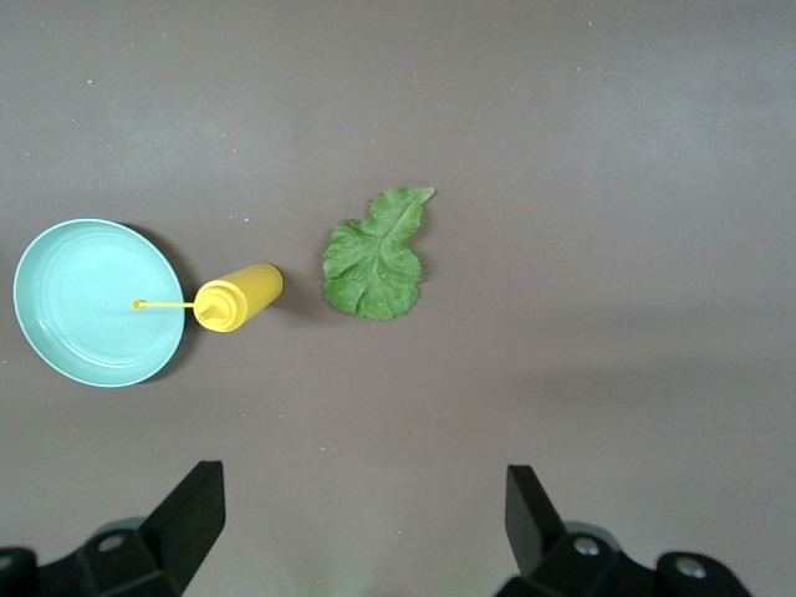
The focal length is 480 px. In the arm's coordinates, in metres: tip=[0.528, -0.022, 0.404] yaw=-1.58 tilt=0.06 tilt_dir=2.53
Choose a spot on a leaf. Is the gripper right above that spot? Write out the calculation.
Leaf: at (371, 270)
Going straight down, the gripper lands at: (400, 295)
Offset right in the picture ≈ -0.032 m
Offset up in the picture ≈ 0.030 m
Picture right, in the arm's axes = (cos(yaw), sin(yaw)) = (cos(-1.58), sin(-1.58)) = (-0.009, -1.000)
Picture up, in the arm's axes = (-sin(yaw), cos(yaw)) = (1.000, -0.009)
Move = offset right · picture right + offset up · picture up = -0.032 · (-0.009, -1.000) + 0.030 · (1.000, -0.009) = (0.030, 0.032) m
New position = tip + move = (0.528, -0.022) + (0.030, 0.032) = (0.558, 0.010) m
Distance to move = √(0.030² + 0.032²) = 0.044 m
Lined up (within 0.02 m)? 0.044 ≥ 0.02, so no
